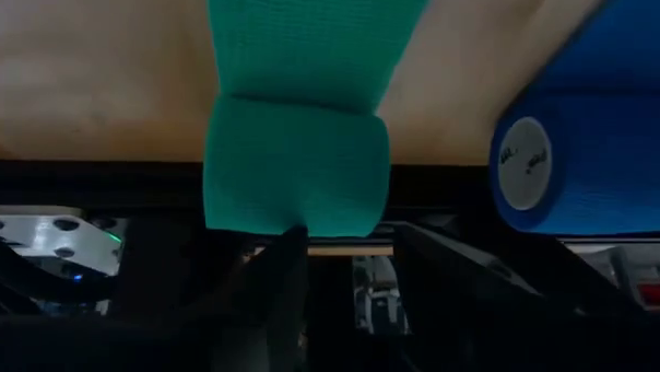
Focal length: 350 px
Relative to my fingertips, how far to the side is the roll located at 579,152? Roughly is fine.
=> That's 0.06 m to the right.
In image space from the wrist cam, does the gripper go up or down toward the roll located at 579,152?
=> Up, as the camera sees it.
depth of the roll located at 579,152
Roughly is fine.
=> 0.10 m, roughly.
